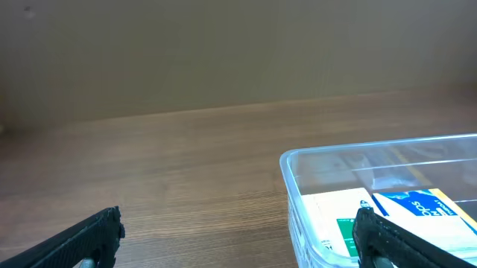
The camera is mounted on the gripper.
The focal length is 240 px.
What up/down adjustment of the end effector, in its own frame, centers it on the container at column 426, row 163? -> 0.086m down.
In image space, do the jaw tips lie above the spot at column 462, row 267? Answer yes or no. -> Yes.
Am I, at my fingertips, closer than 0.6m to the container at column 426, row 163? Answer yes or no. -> Yes.
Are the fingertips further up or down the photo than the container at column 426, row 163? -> Down.
